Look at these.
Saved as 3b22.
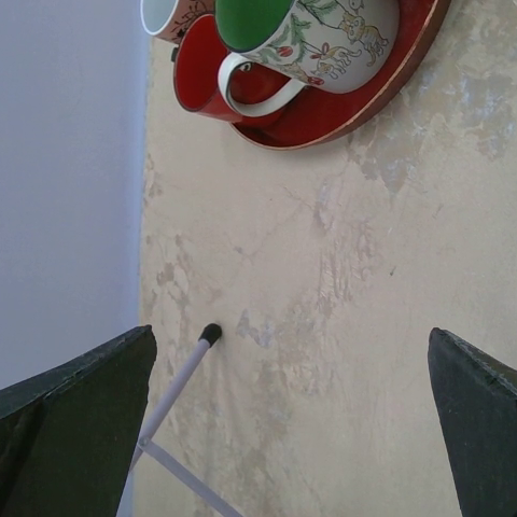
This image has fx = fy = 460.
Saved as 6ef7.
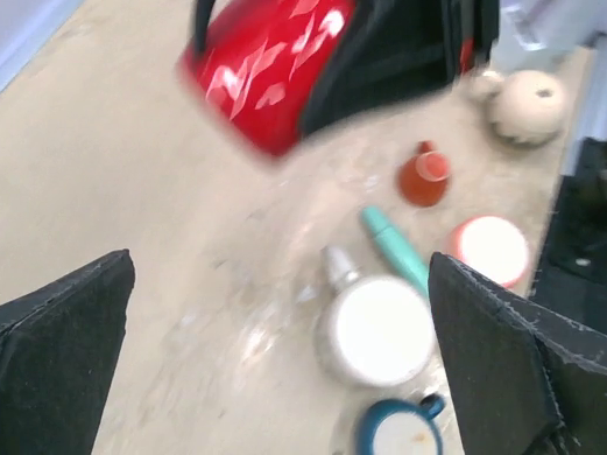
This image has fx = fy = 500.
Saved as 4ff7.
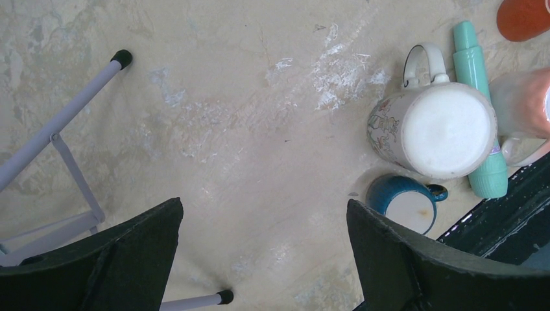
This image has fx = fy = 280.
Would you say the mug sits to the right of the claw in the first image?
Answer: yes
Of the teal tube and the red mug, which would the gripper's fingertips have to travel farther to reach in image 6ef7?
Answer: teal tube
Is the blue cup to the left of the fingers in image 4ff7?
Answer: no
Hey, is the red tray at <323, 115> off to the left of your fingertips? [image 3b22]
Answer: no
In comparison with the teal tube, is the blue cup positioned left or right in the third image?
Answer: left
